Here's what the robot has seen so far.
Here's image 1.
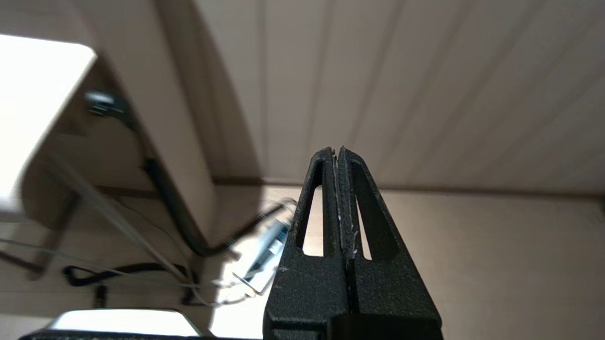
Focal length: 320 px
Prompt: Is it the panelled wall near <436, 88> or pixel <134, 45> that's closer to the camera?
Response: Pixel <134, 45> sits closer.

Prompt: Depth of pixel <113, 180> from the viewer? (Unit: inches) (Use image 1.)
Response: Approximately 40 in.

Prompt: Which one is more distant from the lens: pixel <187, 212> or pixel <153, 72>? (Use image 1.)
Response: The farther one is pixel <187, 212>.

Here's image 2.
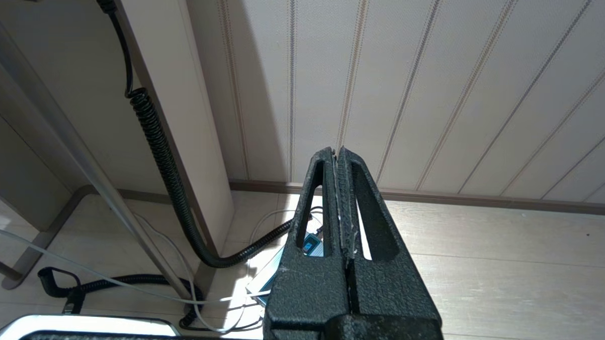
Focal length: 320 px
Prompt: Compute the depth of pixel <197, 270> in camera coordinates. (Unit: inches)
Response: Depth: 31 in.

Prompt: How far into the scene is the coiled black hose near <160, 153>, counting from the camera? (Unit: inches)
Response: It's roughly 18 in from the lens.

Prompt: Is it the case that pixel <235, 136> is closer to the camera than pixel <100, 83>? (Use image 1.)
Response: no

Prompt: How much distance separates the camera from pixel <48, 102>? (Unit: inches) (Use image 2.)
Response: I'd estimate 12 in.

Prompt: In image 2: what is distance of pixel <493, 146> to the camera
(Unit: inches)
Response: Roughly 27 in from the viewpoint.

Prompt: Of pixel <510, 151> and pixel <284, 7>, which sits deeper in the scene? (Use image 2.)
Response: Pixel <510, 151> sits farther back.

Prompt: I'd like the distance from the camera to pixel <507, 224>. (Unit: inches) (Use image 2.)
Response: The camera is 34 in from pixel <507, 224>.

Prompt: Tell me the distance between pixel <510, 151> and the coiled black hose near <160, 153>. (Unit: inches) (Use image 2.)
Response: approx 27 in

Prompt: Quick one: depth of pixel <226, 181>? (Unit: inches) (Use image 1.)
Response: Pixel <226, 181> sits about 43 in away.

